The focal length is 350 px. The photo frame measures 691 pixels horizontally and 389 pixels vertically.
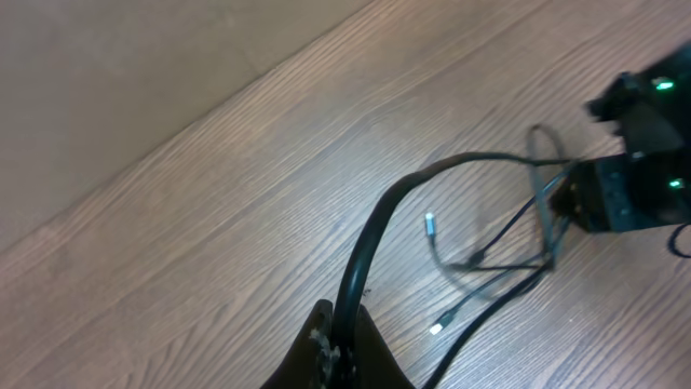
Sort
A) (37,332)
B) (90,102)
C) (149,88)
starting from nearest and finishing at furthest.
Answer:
(90,102)
(149,88)
(37,332)

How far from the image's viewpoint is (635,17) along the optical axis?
510 mm

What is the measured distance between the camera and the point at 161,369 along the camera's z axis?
17.26 inches

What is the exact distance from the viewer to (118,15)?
0.350m

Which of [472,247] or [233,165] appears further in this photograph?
[233,165]

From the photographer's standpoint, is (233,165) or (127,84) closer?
(127,84)

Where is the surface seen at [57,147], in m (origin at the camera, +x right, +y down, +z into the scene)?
(-0.354, -0.058, 0.425)

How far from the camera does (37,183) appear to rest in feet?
1.466

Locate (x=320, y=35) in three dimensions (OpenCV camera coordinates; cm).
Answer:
(-4.2, -25.0, 54.7)

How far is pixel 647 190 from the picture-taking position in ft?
0.930

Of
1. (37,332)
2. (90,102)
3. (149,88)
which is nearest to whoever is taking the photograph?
(90,102)

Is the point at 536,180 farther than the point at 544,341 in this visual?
Yes

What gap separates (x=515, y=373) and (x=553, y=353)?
0.164 ft

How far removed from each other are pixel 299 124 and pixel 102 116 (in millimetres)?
248

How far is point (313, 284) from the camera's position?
450 mm

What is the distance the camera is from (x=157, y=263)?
47.6cm

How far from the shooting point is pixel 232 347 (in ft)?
1.436

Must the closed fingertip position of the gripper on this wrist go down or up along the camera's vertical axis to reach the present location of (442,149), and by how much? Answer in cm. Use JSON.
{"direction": "up", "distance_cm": 9.6}

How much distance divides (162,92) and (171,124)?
0.063 metres

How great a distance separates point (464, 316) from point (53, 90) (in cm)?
52.6

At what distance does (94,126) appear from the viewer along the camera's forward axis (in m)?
0.433

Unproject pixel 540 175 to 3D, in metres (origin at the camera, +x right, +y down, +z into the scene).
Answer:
(0.256, -0.026, 0.461)

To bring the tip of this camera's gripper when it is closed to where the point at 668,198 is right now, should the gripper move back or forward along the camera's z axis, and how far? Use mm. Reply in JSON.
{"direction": "forward", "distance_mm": 172}

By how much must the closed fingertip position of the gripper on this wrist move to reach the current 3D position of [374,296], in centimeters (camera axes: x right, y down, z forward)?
(3.5, 9.3, 34.4)

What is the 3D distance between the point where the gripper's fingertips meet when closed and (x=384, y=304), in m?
0.358

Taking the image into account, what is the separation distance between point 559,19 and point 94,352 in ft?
2.631

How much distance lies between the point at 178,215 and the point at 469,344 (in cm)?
41.7
